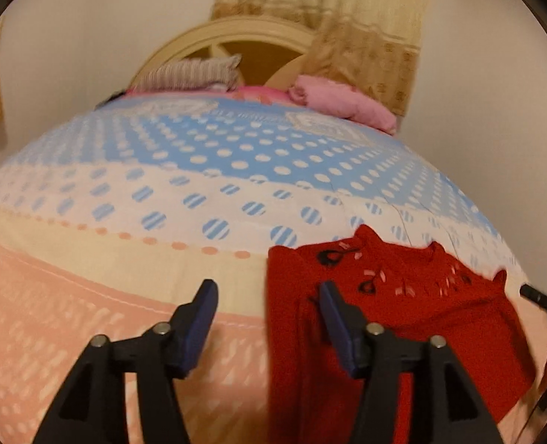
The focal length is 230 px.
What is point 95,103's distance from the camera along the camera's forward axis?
1319mm

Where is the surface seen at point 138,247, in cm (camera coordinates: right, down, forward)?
(-14.4, 2.6, 21.2)

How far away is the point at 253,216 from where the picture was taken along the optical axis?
28.7 centimetres

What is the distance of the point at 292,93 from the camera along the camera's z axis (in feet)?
3.983

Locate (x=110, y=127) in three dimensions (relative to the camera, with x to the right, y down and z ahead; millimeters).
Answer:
(-496, -293, 517)

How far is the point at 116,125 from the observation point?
536 mm

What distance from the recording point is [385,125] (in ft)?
3.467

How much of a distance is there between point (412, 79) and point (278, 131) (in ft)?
4.859

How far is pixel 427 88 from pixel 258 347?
2077 mm

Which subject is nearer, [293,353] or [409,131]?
[293,353]

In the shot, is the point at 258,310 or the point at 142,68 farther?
the point at 142,68

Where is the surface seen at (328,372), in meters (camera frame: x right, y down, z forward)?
(0.039, 0.104, 0.130)

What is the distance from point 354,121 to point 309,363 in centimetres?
116.4

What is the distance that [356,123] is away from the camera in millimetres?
1044

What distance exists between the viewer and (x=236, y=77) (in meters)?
1.281

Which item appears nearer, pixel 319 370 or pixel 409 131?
pixel 319 370

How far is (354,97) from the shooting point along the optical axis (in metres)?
1.046

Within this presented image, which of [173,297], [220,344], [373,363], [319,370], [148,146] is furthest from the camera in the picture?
[148,146]

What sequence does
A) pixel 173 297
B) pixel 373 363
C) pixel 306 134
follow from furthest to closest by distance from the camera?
pixel 306 134
pixel 173 297
pixel 373 363

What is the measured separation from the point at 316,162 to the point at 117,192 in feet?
1.288

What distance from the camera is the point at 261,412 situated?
118 millimetres

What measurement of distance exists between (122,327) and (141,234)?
0.114 meters

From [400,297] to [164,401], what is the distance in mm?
240
